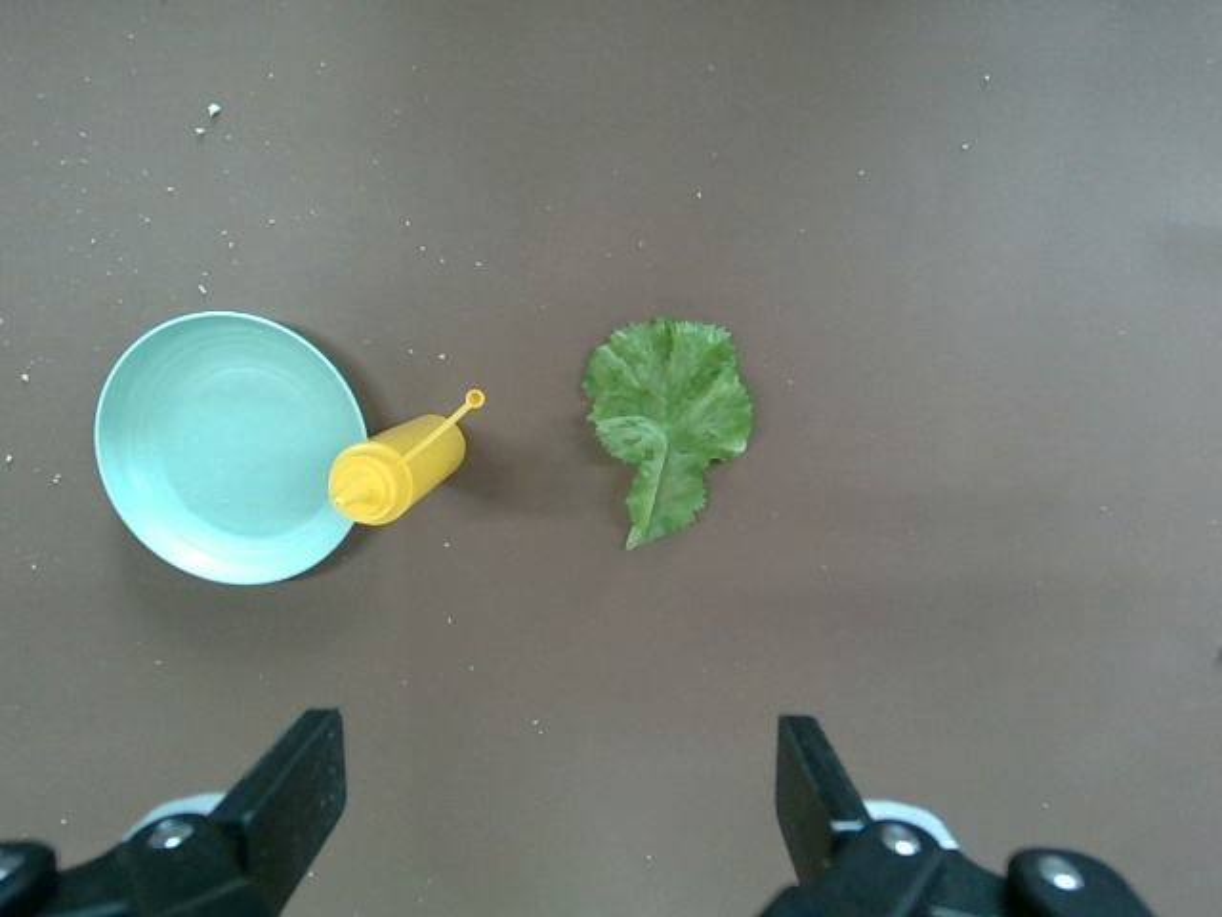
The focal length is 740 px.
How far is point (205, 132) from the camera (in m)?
0.511
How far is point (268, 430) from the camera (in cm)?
54.3
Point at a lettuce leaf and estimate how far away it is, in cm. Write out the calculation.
Pixel: (669, 396)
Opposite edges: (644, 324), (699, 511)
Apparent size = √((699 − 644)² + (511 − 324)²) = 195 px
Real size ≈ 14.1 cm
Distance = focal length × real size ÷ apparent size = 740 × 14.1 ÷ 195 = 53.5 cm
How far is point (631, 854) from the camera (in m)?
0.609
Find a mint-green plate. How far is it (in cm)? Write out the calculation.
Pixel: (226, 419)
Opposite edges: (205, 577), (249, 315)
Apparent size = √((249 − 205)² + (577 − 315)²) = 266 px
Real size ≈ 19.6 cm
Distance = focal length × real size ÷ apparent size = 740 × 19.6 ÷ 266 = 54.5 cm
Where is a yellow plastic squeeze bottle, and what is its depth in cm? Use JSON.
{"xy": [384, 472], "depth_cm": 39.7}
